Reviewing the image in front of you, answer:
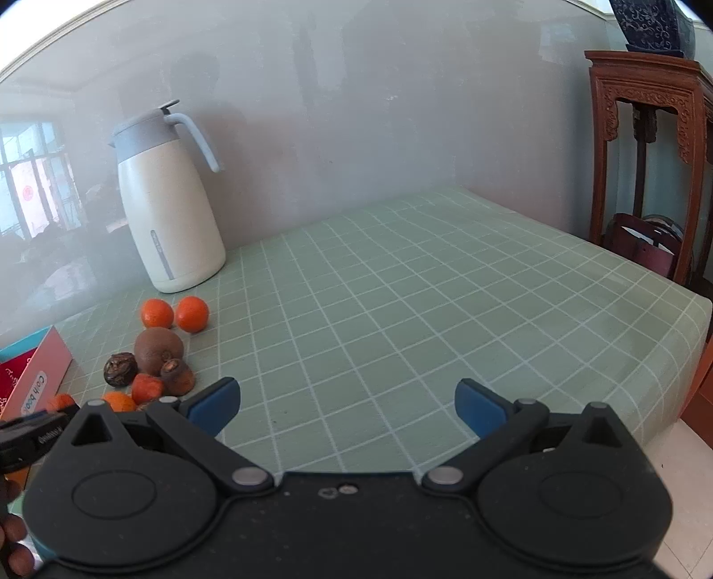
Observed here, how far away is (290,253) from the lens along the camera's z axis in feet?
1.535

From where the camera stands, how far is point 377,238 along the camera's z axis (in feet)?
1.517

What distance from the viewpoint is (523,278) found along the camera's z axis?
1.004 ft

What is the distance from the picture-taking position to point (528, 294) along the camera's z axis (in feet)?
0.928

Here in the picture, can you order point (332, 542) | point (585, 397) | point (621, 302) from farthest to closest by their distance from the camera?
point (621, 302) → point (585, 397) → point (332, 542)

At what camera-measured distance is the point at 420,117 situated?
1.804 feet

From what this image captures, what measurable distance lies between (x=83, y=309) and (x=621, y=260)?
0.873 meters

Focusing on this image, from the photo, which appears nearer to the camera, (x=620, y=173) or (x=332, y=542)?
(x=332, y=542)

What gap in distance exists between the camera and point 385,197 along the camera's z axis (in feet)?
1.978

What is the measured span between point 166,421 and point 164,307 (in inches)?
12.59

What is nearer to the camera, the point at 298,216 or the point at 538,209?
the point at 298,216

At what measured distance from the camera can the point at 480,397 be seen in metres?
0.107

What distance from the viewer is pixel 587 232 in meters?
0.833

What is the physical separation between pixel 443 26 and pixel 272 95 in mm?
376

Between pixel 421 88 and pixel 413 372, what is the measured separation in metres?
0.546

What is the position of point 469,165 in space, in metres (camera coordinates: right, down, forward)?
(0.251, -0.288, 0.623)

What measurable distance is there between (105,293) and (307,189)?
1.421 feet

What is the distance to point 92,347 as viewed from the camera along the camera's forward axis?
0.359m

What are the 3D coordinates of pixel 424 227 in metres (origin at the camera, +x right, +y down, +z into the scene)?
(0.109, -0.110, 0.466)

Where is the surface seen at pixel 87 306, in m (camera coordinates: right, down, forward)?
(-0.515, 0.006, 0.503)

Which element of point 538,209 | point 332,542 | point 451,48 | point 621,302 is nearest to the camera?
point 332,542

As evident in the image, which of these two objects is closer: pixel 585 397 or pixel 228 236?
pixel 585 397

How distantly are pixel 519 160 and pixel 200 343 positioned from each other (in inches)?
29.42
